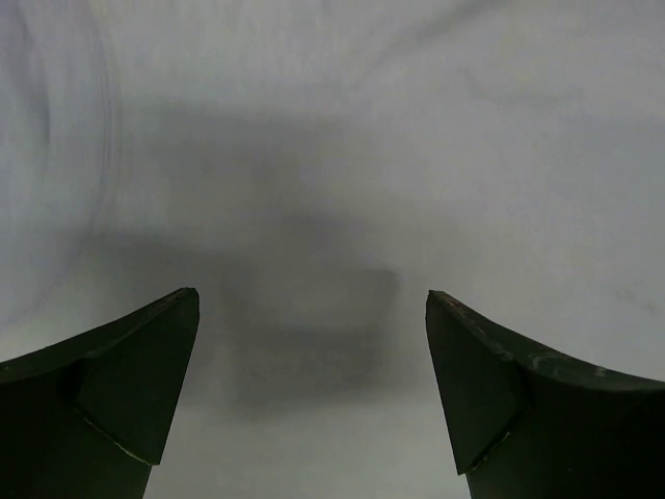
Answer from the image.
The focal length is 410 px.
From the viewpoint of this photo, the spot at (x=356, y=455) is 20.2 cm away.
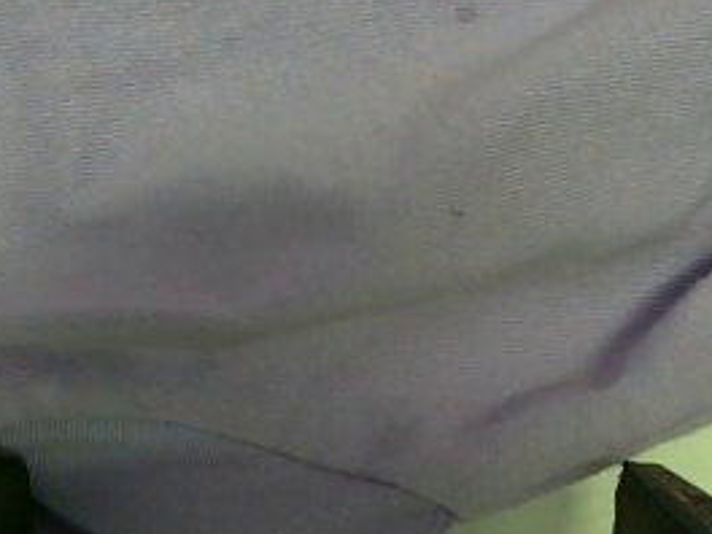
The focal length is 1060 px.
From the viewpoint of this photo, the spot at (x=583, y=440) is 15.6 cm away.
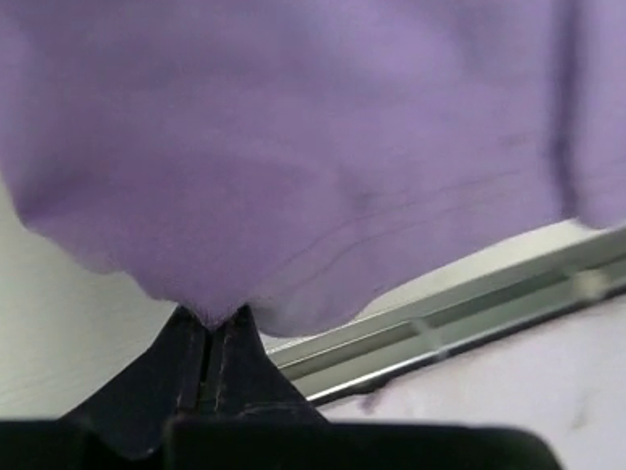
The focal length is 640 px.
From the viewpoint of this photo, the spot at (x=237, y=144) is 15.9 cm away.
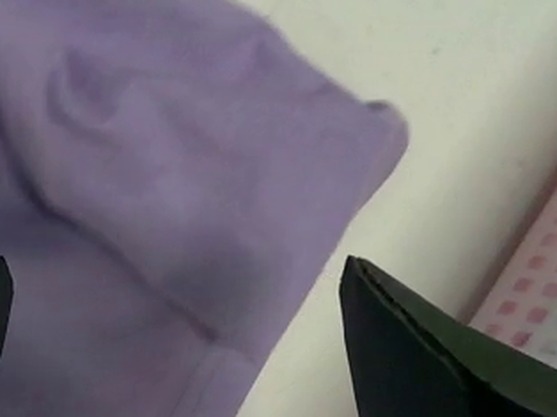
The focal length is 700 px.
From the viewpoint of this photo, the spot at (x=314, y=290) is 23.6 cm away.
